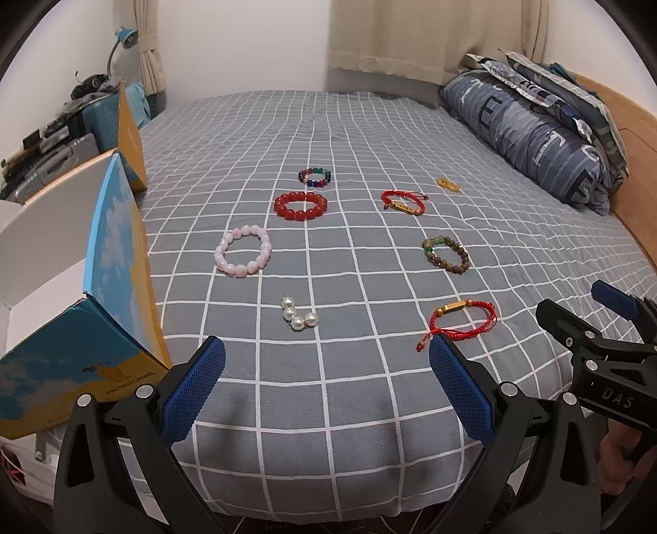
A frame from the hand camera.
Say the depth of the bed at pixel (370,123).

about 30.6 inches

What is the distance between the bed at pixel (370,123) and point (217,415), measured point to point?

about 35.9 inches

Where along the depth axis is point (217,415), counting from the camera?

about 5.9 inches

